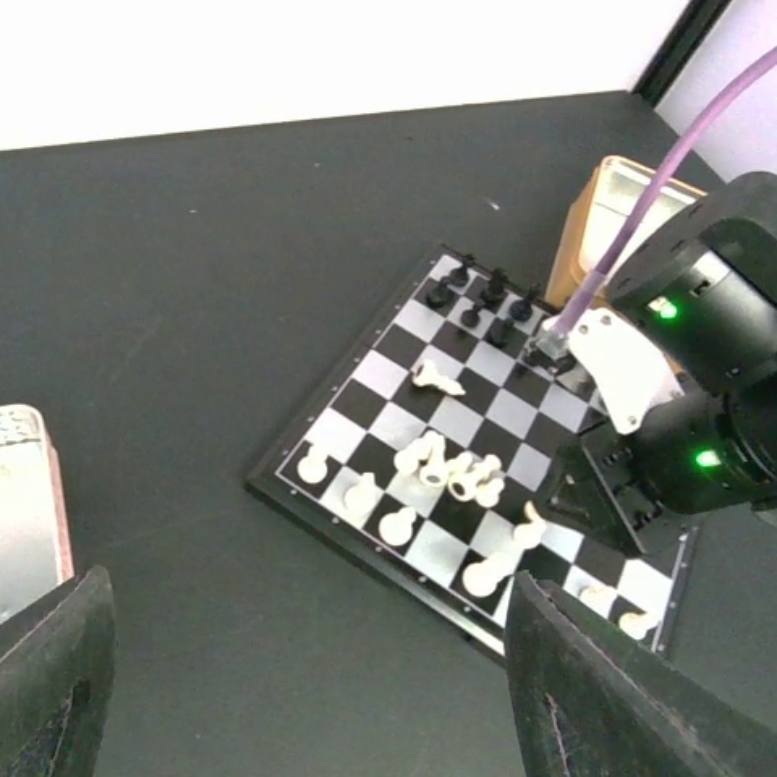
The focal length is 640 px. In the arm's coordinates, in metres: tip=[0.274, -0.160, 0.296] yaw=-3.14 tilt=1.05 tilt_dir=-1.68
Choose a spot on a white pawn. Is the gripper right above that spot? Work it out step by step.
White pawn: pixel (313, 468)
Going straight down, the gripper lands at: (214, 757)
Gap right in the picture: about 0.045 m
Gap up in the picture: about 0.160 m
Picture right, in the arm's axes = (cos(yaw), sin(yaw)) = (cos(-3.14), sin(-3.14)) = (-1.000, -0.002)
Picture up, in the arm's axes = (-sin(yaw), cos(yaw)) = (0.002, -1.000)
Move = gap right * picture right + gap up * picture up = 0.045 * (-1.000, -0.002) + 0.160 * (0.002, -1.000) = (-0.045, -0.160) m
Goal = tip + move = (0.274, -0.160) + (-0.045, -0.160) = (0.229, -0.320) m
Length of the move = sqrt((-0.045)^2 + (-0.160)^2) = 0.166 m
Lined up (within 0.02 m)? 0.166 >= 0.02, so no
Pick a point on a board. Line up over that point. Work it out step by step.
Board: pixel (513, 413)
Going straight down, the gripper lands at: (214, 757)
Gap right in the picture: about 0.194 m
Gap up in the picture: about 0.222 m
Picture right, in the arm's axes = (cos(yaw), sin(yaw)) = (cos(-3.14), sin(-3.14)) = (-1.000, -0.002)
Picture up, in the arm's axes = (-sin(yaw), cos(yaw)) = (0.002, -1.000)
Move = gap right * picture right + gap up * picture up = 0.194 * (-1.000, -0.002) + 0.222 * (0.002, -1.000) = (-0.194, -0.222) m
Goal = tip + move = (0.274, -0.160) + (-0.194, -0.222) = (0.080, -0.382) m
Length of the move = sqrt((-0.194)^2 + (-0.222)^2) = 0.295 m
Lined up before the move (within 0.02 m)? 0.295 >= 0.02, so no
